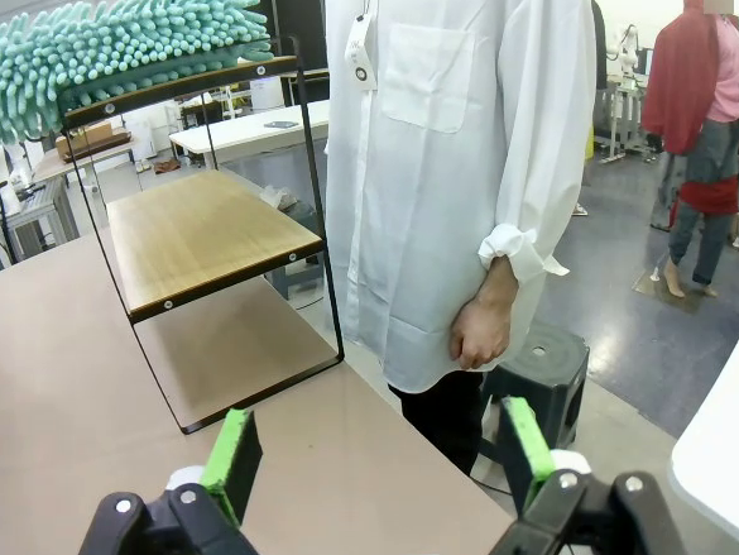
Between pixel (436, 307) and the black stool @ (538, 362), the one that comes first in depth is pixel (436, 307).
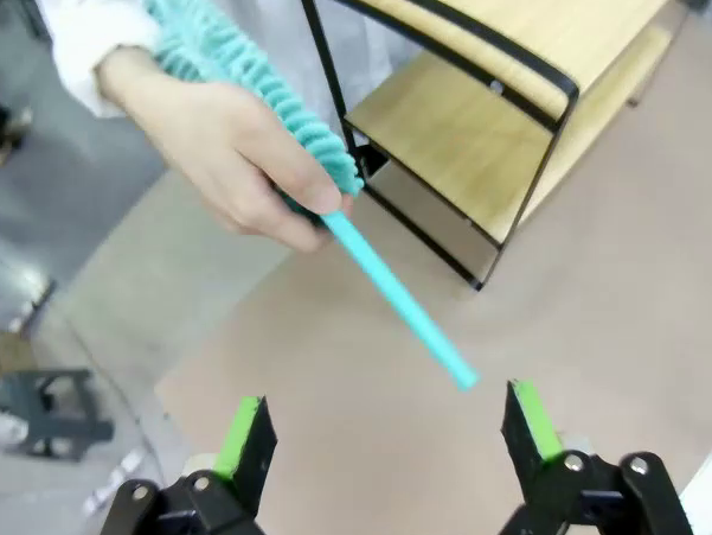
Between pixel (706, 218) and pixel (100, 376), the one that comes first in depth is pixel (706, 218).
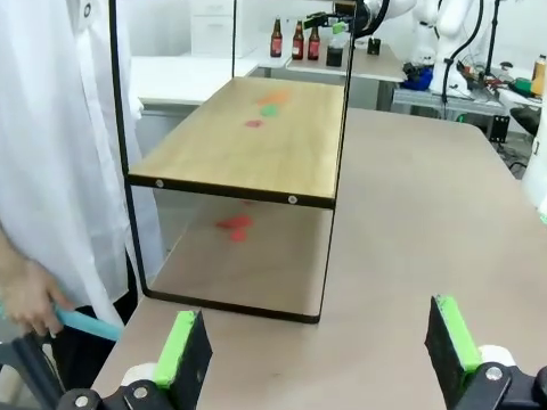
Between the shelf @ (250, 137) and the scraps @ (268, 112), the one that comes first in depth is the shelf.
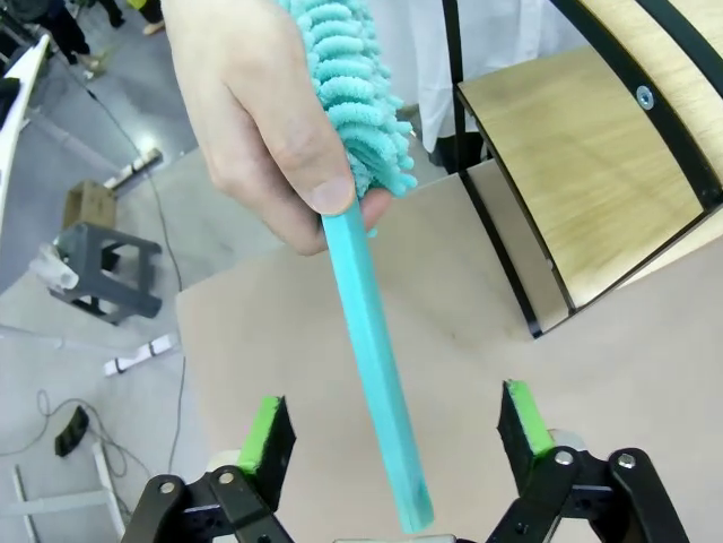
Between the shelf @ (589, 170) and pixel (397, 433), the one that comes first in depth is pixel (397, 433).
